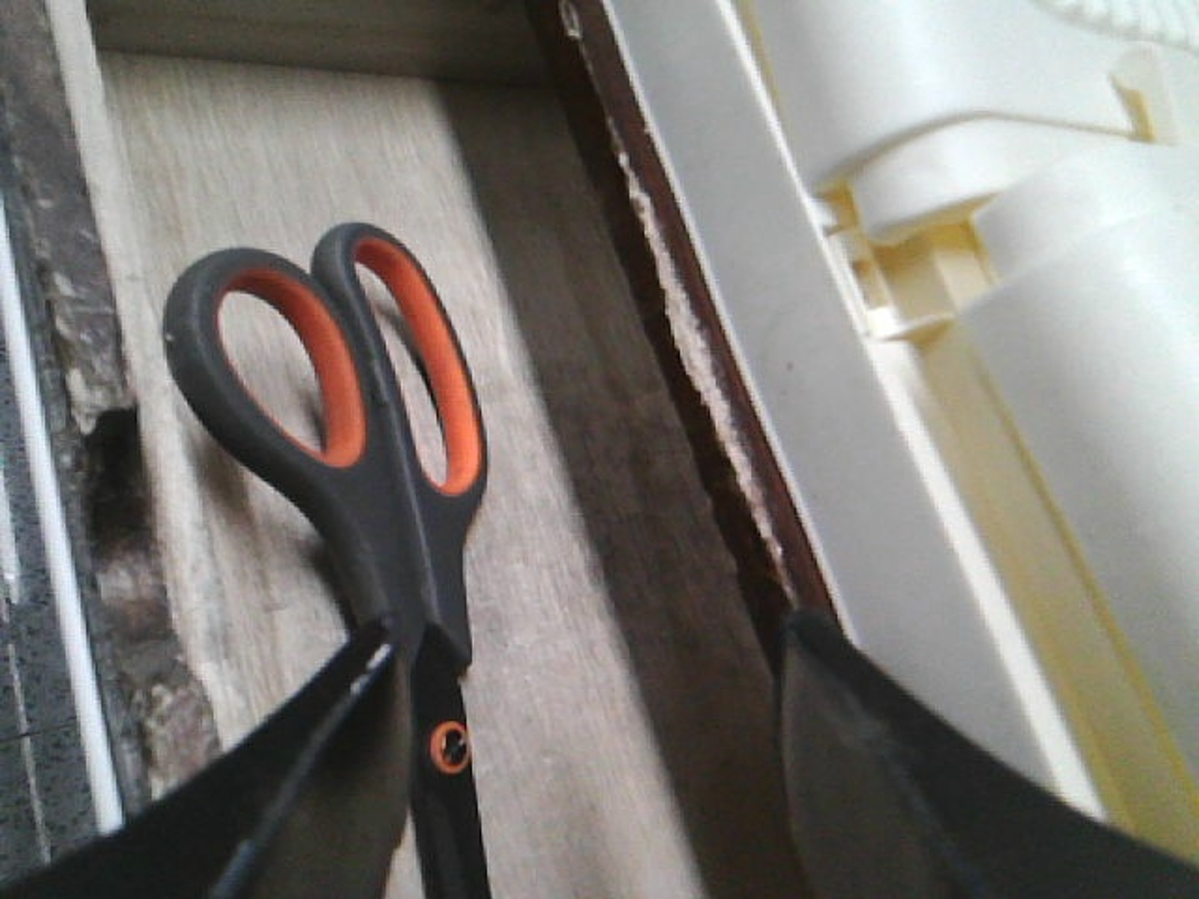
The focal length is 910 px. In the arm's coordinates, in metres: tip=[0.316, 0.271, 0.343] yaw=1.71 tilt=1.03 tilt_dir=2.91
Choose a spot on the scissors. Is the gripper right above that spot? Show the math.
Scissors: at (384, 431)
Spot straight below the gripper: (370, 813)
Gap right in the image ≈ -0.015 m
Gap up in the image ≈ 0.071 m
Image right, in the arm's axes = (cos(yaw), sin(yaw)) = (cos(1.71), sin(1.71)) = (-0.139, 0.990)
Image up, in the arm's axes = (-sin(yaw), cos(yaw)) = (-0.990, -0.139)
Move = gap right · image right + gap up · image up = -0.015 · (-0.139, 0.990) + 0.071 · (-0.990, -0.139) = (-0.068, -0.025) m
Target = tip + move = (0.316, 0.271) + (-0.068, -0.025) = (0.248, 0.246) m
Length of the move = √((-0.068)² + (-0.025)²) = 0.072 m
Lined up (within 0.02 m)? 0.072 ≥ 0.02, so no
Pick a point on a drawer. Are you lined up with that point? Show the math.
Drawer: at (564, 620)
Spot straight below the gripper: (370, 813)
Gap right in the image ≈ 0.042 m
Gap up in the image ≈ 0.046 m
Image right, in the arm's axes = (cos(yaw), sin(yaw)) = (cos(1.71), sin(1.71)) = (-0.139, 0.990)
Image up, in the arm's axes = (-sin(yaw), cos(yaw)) = (-0.990, -0.139)
Move = gap right · image right + gap up · image up = 0.042 · (-0.139, 0.990) + 0.046 · (-0.990, -0.139) = (-0.051, 0.035) m
Target = tip + move = (0.316, 0.271) + (-0.051, 0.035) = (0.265, 0.306) m
Length of the move = √((-0.051)² + 0.035²) = 0.062 m
Lined up (within 0.02 m)? 0.062 ≥ 0.02, so no
